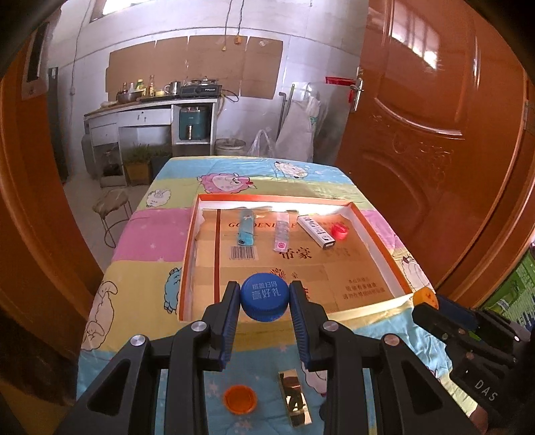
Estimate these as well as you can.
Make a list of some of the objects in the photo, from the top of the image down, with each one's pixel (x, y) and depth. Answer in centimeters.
black gas stove: [205, 87], 116.0 cm
white plastic sack: [295, 141], 134.9 cm
white plastic sack: [262, 146], 123.0 cm
brown stool: [115, 198], 96.2 cm
blue plastic packet: [246, 227], 30.7 cm
red bottle cap: [339, 232], 33.7 cm
white small box: [323, 238], 31.2 cm
orange bottle cap: [425, 294], 12.8 cm
orange bottle cap: [238, 399], 14.1 cm

